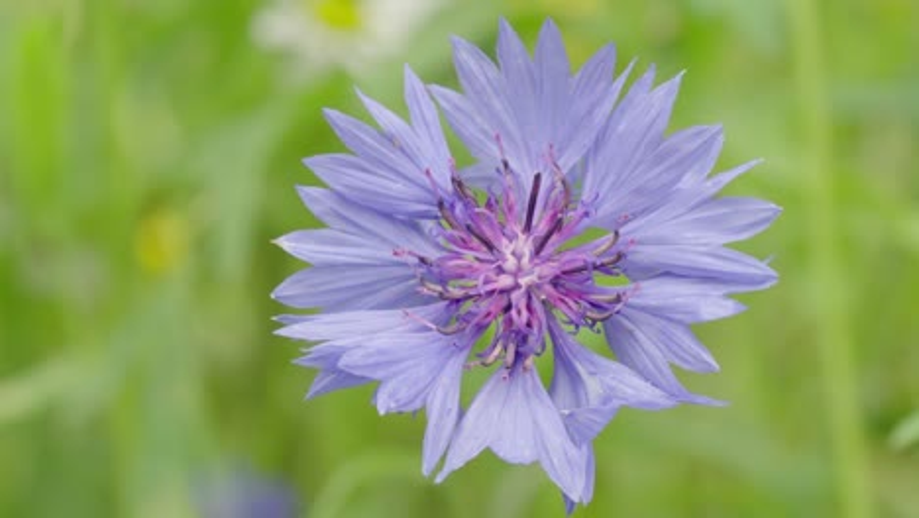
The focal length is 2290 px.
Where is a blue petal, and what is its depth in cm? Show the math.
Position in the image: (362, 322)
Edge pixels: (275, 332), (446, 314)
Size in pixels = √((446 − 275)² + (332 − 314)²) = 172 px
Actual size ≈ 1.3 cm
Depth = focal length × actual size / size in pixels = 2290 × 1.3 / 172 = 17.3 cm
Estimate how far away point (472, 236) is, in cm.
18.9
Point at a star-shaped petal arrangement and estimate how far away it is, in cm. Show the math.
Position in the image: (521, 254)
Edge pixels: (281, 320), (776, 207)
Size in pixels = √((776 − 281)² + (320 − 207)²) = 508 px
Actual size ≈ 4.0 cm
Depth = focal length × actual size / size in pixels = 2290 × 4.0 / 508 = 18.0 cm
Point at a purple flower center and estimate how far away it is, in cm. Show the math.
Position in the image: (519, 265)
Edge pixels: (397, 252), (625, 297)
Size in pixels = √((625 − 397)² + (297 − 252)²) = 232 px
Actual size ≈ 1.9 cm
Depth = focal length × actual size / size in pixels = 2290 × 1.9 / 232 = 18.8 cm
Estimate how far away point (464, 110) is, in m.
0.18
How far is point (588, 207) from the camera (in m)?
0.18
